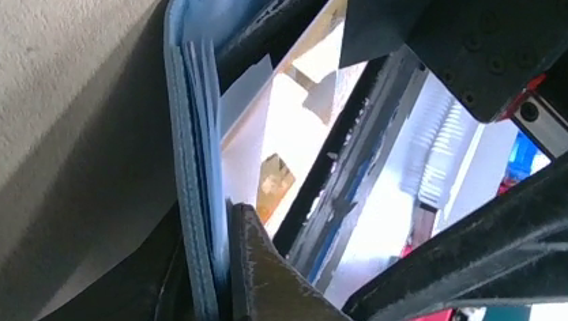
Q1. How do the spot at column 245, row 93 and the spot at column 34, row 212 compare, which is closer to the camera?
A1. spot at column 34, row 212

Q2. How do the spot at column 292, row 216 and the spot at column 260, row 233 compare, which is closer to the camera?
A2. spot at column 260, row 233

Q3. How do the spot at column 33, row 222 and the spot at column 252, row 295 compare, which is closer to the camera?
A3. spot at column 252, row 295

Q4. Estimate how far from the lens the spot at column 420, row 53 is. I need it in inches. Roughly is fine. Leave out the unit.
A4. 8

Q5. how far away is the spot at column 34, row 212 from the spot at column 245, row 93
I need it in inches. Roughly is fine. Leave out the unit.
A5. 2

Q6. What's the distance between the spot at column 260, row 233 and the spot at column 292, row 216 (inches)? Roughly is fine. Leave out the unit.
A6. 7

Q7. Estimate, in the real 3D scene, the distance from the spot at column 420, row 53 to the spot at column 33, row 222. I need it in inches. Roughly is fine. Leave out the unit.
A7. 5

